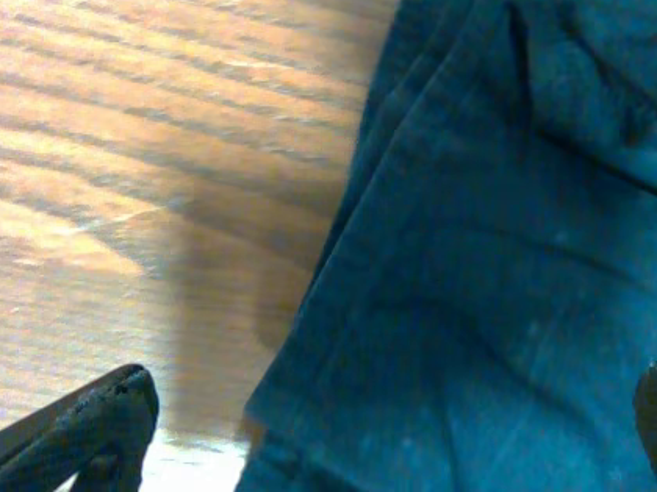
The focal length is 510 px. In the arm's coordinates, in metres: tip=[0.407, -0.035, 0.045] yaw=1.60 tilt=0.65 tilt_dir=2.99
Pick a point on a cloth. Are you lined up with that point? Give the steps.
Cloth: at (618, 203)
Going straight down, the gripper lands at: (368, 359)
Offset right in the picture ≈ 0.081 m
Offset up in the picture ≈ 0.050 m
Picture right, in the arm's axes = (cos(yaw), sin(yaw)) = (cos(1.60), sin(1.60)) = (-0.029, 1.000)
Picture up, in the arm's axes = (-sin(yaw), cos(yaw)) = (-1.000, -0.029)
Move = offset right × picture right + offset up × picture up = 0.081 × (-0.029, 1.000) + 0.050 × (-1.000, -0.029) = (-0.052, 0.080) m
Target = tip + move = (0.407, -0.035) + (-0.052, 0.080) = (0.355, 0.045) m
Length of the move = √((-0.052)² + 0.080²) = 0.095 m
Lined up (within 0.02 m)? 0.095 ≥ 0.02, so no
